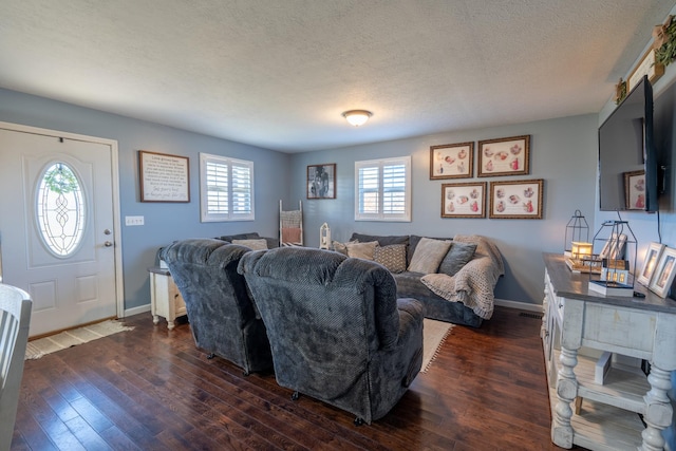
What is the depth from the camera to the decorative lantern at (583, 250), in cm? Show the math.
Opposite edges: (571, 250), (592, 250)
Physical size across the line of sight ≈ 16.7 cm
Size in pixels = 592 − 571 = 21 px
Focal length ≈ 300 px
Distance from the camera = focal length × physical size / size in pixels = 300 × 16.7 / 21 = 238.6 cm
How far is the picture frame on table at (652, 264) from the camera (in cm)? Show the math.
Opposite edges: (658, 242), (641, 284)
Physical size across the line of sight ≈ 25.5 cm
Size in pixels = √((658 − 641)² + (284 − 242)²) = 45 px
Distance from the camera = focal length × physical size / size in pixels = 300 × 25.5 / 45 = 170.0 cm
